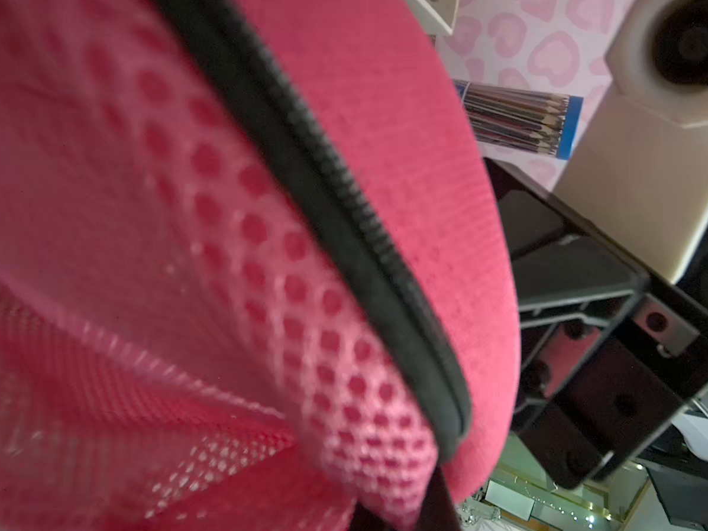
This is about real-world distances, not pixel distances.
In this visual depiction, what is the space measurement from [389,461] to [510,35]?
653mm

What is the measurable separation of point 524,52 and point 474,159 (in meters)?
0.621

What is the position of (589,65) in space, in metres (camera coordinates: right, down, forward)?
(0.344, -0.274, 0.523)

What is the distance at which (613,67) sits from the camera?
0.100 metres

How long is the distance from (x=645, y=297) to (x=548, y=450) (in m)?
0.059

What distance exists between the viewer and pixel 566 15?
51.1 centimetres

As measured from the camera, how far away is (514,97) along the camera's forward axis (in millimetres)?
426

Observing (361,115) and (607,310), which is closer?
(361,115)

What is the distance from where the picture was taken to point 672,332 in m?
0.113

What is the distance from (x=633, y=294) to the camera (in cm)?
10.7

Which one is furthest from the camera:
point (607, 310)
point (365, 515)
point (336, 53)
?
point (607, 310)

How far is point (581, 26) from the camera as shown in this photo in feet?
1.666

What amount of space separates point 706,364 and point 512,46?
0.584 metres

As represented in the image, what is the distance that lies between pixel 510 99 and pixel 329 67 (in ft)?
1.465

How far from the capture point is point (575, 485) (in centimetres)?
13.3

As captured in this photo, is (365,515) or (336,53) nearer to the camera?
(336,53)

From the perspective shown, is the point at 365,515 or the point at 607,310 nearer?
the point at 365,515

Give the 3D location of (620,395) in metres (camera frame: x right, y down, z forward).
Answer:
(0.088, 0.040, 0.123)

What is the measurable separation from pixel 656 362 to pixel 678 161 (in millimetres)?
61

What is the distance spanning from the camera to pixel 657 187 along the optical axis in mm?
107

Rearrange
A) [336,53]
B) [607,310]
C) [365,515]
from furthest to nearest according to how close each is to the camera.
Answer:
[607,310] > [365,515] > [336,53]

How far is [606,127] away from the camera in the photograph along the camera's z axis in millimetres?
112

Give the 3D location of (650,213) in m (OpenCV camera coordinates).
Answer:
(0.092, -0.015, 0.111)
